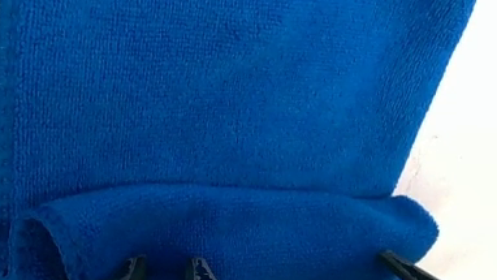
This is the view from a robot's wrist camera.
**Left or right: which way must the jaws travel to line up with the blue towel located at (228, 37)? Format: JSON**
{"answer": "right"}

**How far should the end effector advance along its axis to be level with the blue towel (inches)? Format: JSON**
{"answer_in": 1.5}

